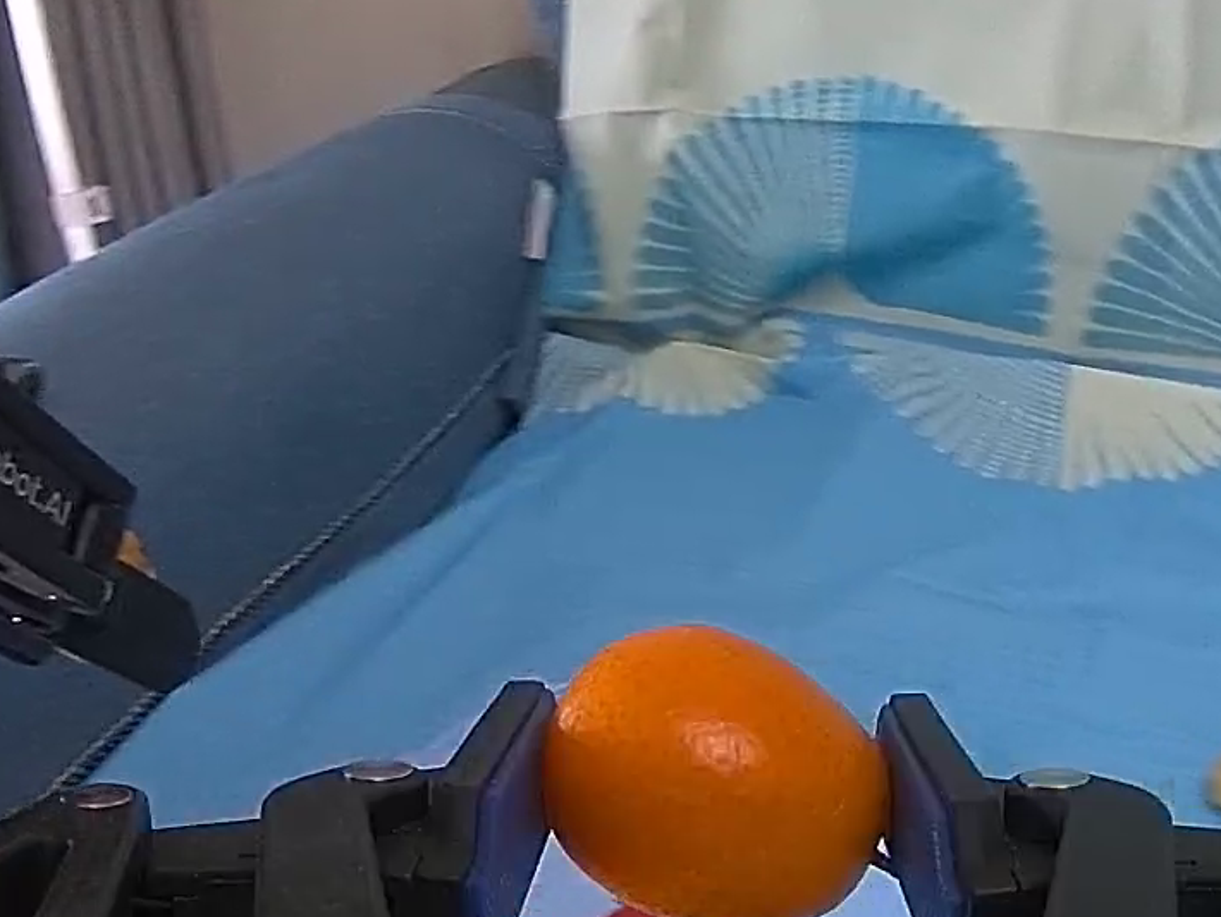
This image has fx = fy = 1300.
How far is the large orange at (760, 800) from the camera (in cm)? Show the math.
True size ≈ 3.4 cm
Edges: (556, 719), (874, 846)
Size in the image = sqrt((874 - 556)^2 + (846 - 719)^2) = 342 px
Depth = focal length * true size / size in the image = 1300 * 3.4 / 342 = 12.9 cm
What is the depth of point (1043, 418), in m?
0.70
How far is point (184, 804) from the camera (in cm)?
45.2
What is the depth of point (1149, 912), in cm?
7.6
